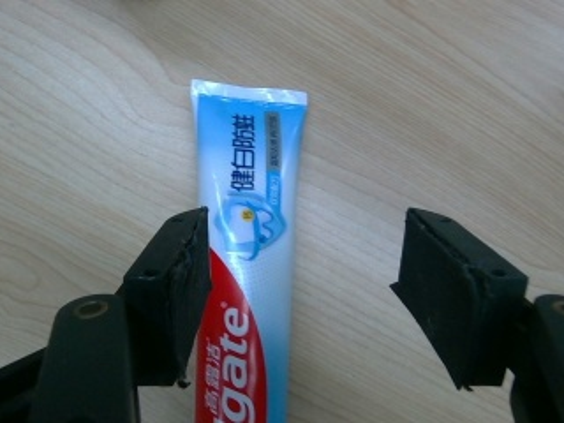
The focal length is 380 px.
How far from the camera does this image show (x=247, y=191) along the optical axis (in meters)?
0.169

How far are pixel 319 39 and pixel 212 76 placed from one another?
6.2 cm

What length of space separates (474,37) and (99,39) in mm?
205

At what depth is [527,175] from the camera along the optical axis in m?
0.209

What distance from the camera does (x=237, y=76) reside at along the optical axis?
0.201m

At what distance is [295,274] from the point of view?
0.619 feet

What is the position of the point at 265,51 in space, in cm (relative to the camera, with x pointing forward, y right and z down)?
(20.4, -0.9, -8.5)

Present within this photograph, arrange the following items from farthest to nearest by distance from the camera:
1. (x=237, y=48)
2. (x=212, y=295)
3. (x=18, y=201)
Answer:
(x=237, y=48), (x=18, y=201), (x=212, y=295)

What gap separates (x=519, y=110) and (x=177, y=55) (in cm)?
18.9

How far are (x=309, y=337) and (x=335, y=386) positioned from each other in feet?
0.086

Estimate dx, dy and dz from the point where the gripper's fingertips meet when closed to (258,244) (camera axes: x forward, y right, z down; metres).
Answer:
(0.051, -0.017, 0.007)

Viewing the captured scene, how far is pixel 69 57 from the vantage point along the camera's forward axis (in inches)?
7.60

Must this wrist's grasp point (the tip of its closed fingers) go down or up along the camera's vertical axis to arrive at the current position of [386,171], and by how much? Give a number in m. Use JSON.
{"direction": "up", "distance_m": 0.027}

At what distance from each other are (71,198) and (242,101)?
0.095 meters

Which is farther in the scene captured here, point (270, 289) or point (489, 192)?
point (489, 192)

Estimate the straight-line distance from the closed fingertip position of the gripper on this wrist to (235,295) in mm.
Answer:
57

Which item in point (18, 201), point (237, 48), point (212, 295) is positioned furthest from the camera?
point (237, 48)

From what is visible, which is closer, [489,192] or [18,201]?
[18,201]

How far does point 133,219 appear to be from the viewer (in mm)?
184

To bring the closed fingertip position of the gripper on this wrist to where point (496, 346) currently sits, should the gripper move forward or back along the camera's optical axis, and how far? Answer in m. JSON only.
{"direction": "back", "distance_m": 0.041}

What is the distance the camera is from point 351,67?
0.208 m

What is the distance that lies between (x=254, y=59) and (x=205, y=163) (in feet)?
0.232

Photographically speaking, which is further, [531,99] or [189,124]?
[531,99]

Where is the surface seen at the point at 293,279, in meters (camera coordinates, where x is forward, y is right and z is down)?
(0.188, 0.005, 0.033)

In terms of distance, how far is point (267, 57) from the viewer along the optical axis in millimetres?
204

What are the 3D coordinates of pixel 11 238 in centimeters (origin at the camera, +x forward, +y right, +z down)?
(17.6, -12.7, 1.3)

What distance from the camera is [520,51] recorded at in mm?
219
